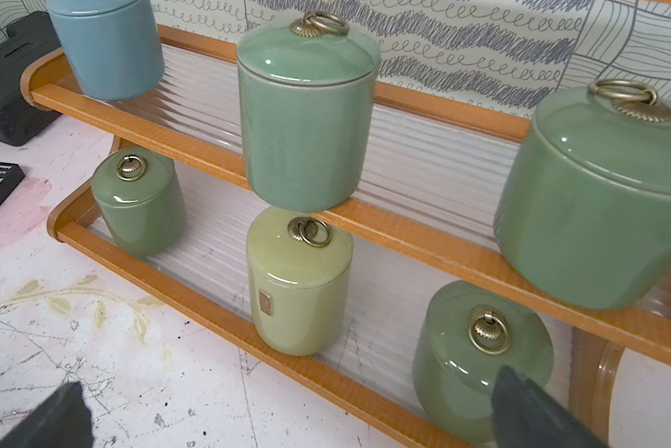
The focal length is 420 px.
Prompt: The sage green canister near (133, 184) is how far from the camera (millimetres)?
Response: That's 365 mm.

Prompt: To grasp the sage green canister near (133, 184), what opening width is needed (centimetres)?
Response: About 7.0 cm, judging by the image.

